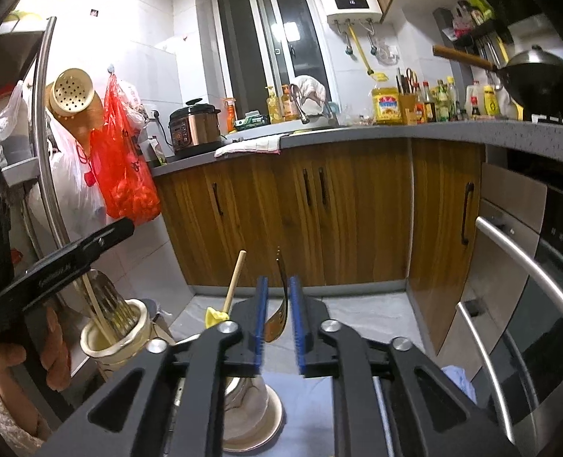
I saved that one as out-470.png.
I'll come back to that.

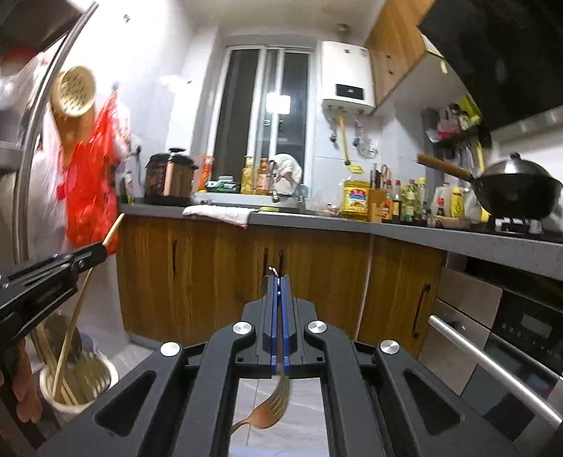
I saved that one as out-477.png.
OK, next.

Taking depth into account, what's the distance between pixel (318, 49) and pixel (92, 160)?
1681mm.
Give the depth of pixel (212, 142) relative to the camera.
1591mm.
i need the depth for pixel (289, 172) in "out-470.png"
896mm.
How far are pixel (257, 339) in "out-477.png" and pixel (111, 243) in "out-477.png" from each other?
923mm.
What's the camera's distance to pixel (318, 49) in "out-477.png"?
1356mm.
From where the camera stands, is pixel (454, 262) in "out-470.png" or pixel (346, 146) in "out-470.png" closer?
Pixel (454, 262) in "out-470.png".
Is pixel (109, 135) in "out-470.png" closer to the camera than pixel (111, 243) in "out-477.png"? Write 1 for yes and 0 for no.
1
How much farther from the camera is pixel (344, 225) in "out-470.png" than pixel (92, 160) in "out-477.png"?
363mm.
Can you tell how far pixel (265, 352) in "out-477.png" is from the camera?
72mm.
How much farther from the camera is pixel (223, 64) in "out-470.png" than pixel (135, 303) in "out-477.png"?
404mm.
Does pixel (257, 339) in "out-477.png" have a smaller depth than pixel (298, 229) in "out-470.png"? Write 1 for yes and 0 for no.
1
